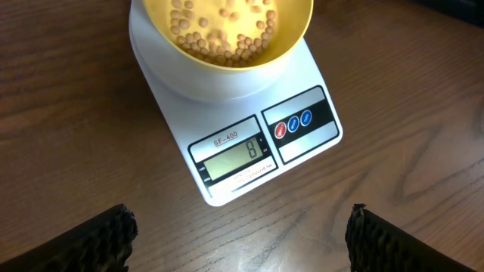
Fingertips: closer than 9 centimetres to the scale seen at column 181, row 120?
No
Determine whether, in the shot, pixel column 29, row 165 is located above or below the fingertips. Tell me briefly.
Pixel column 29, row 165 appears above the fingertips in the shot.
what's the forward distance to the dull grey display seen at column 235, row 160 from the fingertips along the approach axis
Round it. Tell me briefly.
Looks like 12 centimetres.
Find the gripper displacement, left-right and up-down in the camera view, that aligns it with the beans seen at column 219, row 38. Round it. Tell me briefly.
2 centimetres to the left and 6 centimetres up, roughly.
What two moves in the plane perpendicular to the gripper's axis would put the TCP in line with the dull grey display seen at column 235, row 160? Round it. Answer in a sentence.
The alignment correction needed for the dull grey display seen at column 235, row 160 in the gripper's own frame is 1 centimetre to the left and 5 centimetres down.
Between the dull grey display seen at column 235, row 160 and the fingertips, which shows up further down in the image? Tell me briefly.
The fingertips are further down in the image.
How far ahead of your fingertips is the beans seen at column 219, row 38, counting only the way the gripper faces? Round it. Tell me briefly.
The beans seen at column 219, row 38: 14 centimetres.
